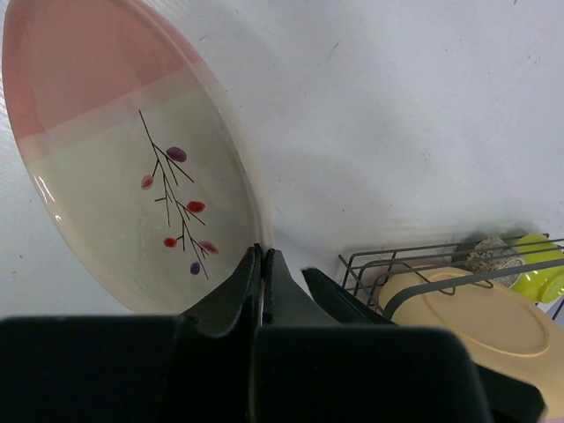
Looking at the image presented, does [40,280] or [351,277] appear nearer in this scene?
[40,280]

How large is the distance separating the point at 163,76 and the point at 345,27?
0.176m

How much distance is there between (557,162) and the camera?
0.487m

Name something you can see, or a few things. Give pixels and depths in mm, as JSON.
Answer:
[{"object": "cream-yellow plate", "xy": [476, 322], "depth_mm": 329}]

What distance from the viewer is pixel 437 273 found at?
0.402 m

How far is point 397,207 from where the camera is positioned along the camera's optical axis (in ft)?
1.322

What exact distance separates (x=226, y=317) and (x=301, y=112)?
259mm

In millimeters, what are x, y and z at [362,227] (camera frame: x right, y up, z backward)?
(94, -16, -397)

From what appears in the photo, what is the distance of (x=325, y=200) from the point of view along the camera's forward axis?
1.181ft

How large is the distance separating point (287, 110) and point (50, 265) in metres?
0.239

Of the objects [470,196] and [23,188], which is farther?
[470,196]

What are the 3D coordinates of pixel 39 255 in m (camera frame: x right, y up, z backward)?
(-0.196, -0.033, -0.276)

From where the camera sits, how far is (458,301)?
353 millimetres

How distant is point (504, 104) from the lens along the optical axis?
398 mm

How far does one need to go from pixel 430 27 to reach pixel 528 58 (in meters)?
0.149

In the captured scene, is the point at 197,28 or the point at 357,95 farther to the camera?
the point at 357,95

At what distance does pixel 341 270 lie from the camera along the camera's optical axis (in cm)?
41.5

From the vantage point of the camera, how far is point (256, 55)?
0.892 feet
